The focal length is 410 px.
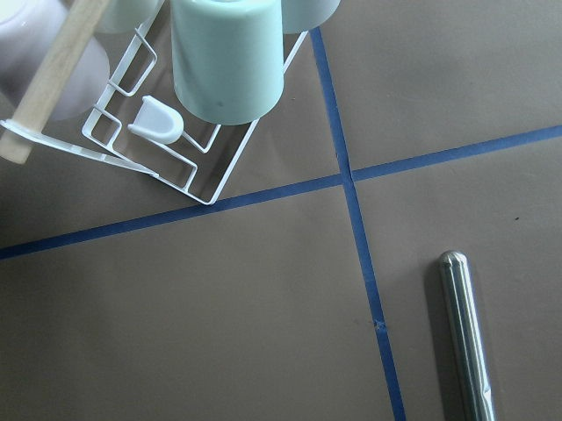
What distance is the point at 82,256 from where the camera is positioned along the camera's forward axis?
0.37m

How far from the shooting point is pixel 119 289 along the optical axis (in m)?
0.37

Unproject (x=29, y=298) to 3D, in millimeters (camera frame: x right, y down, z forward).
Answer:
(-229, 78, 370)

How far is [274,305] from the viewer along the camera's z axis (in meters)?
0.36

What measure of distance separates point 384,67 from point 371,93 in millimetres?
25

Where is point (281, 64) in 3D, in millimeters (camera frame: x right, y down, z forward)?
(0, -93, 256)

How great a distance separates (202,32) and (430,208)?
24.1 centimetres

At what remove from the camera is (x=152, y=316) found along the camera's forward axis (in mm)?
365

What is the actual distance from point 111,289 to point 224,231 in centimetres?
11.5

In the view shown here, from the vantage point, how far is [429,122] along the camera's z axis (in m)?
0.36

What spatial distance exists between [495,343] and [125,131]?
0.38m

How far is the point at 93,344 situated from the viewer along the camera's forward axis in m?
0.37

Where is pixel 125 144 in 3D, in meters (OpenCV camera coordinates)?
(-0.139, -0.061, 0.364)

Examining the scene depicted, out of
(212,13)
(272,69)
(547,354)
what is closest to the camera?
(212,13)

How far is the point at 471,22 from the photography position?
1.163 ft

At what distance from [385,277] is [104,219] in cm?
25.5

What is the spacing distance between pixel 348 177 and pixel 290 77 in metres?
0.10

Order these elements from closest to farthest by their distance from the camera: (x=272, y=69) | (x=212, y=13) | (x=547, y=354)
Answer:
(x=212, y=13), (x=272, y=69), (x=547, y=354)

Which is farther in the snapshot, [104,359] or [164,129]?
[104,359]

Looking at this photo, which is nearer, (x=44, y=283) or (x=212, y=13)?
(x=212, y=13)

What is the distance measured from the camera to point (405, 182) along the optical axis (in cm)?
35.7

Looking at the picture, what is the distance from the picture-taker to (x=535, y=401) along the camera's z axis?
0.35 m
